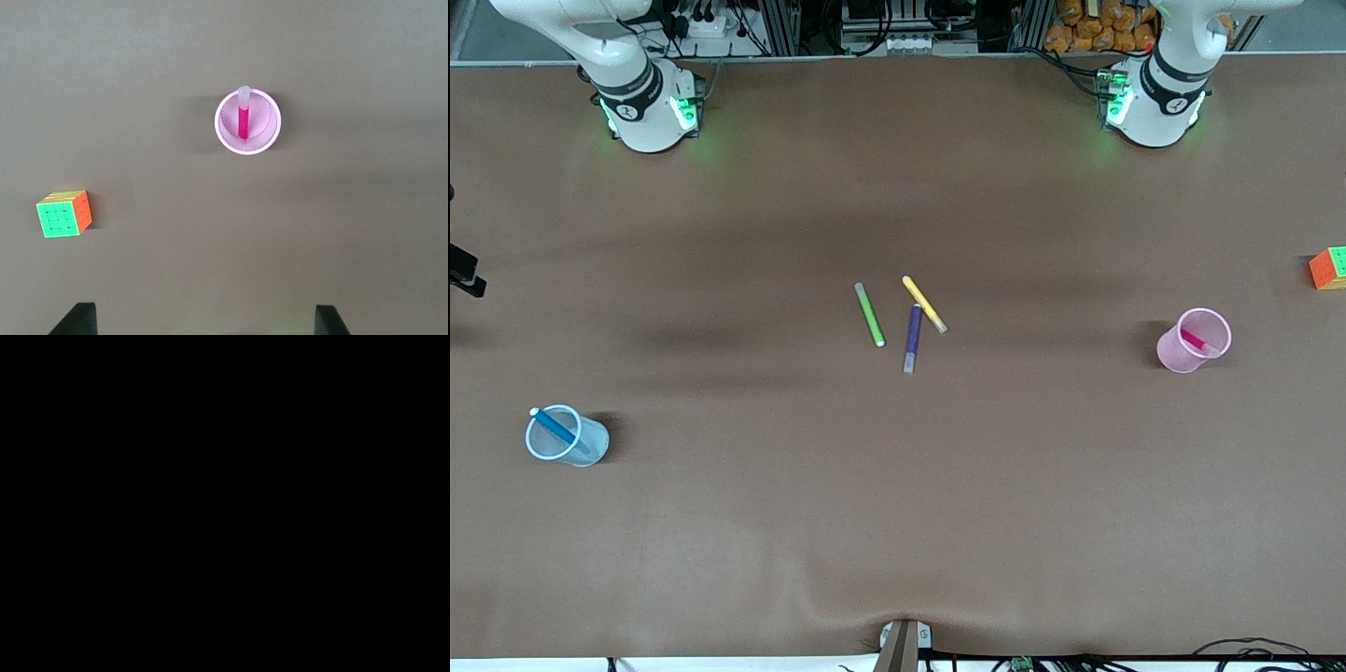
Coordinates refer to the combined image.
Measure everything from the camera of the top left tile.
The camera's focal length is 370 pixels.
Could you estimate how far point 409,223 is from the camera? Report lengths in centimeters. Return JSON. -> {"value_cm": 63.3}
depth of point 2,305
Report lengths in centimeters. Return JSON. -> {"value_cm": 70.4}
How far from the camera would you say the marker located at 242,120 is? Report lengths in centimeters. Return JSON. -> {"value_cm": 55.1}
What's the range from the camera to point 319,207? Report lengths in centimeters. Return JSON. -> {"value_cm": 63.3}
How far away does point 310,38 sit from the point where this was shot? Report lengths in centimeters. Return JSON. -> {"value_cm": 56.9}
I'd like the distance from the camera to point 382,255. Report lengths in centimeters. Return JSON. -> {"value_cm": 64.9}
